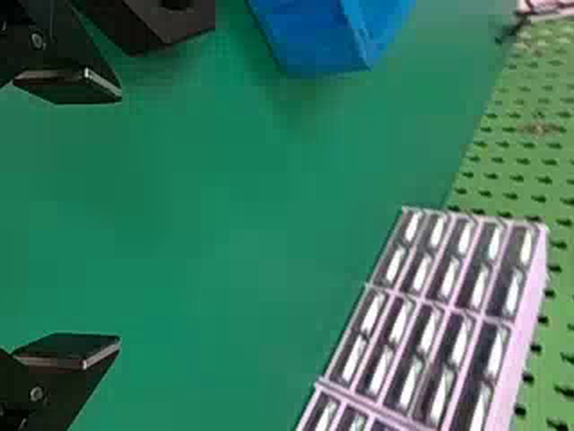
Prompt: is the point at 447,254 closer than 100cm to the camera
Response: Yep.

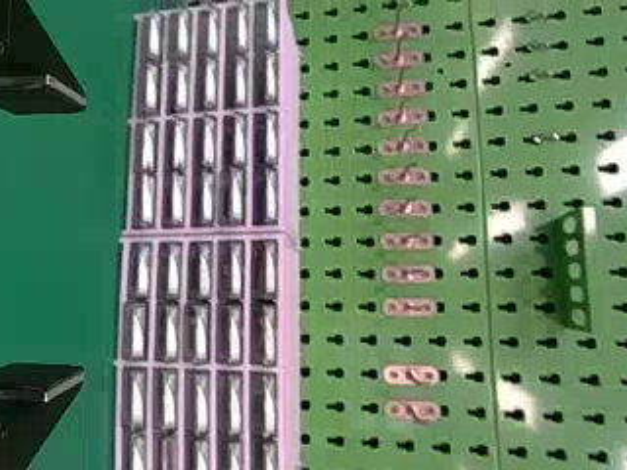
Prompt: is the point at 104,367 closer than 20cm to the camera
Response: Nope.

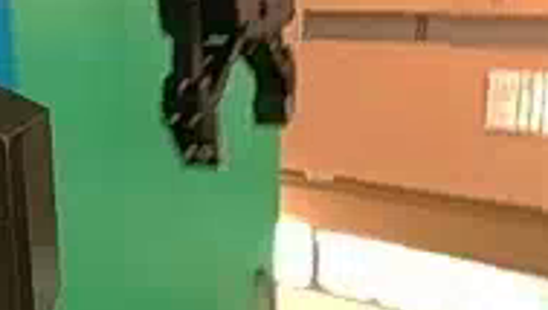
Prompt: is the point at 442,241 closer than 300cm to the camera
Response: Yep.

